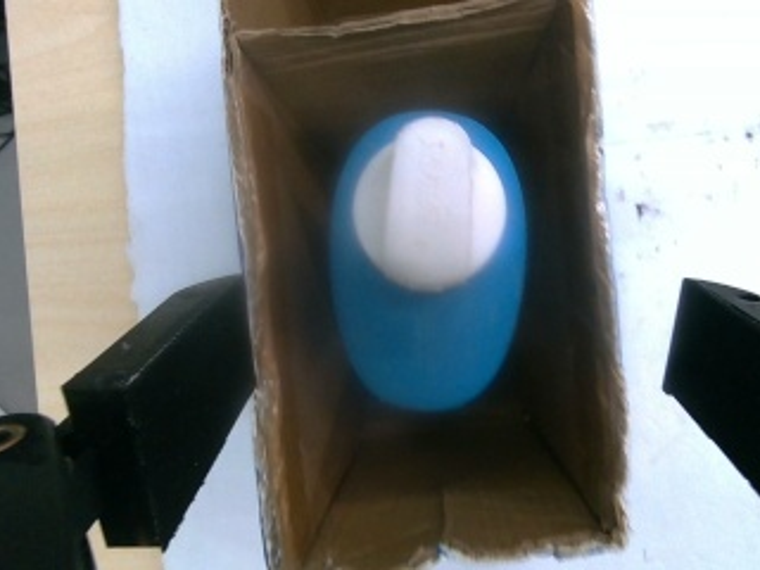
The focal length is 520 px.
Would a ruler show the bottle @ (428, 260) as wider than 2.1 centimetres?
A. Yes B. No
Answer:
A
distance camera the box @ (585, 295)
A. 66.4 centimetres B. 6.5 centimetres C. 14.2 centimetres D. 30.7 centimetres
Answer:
C
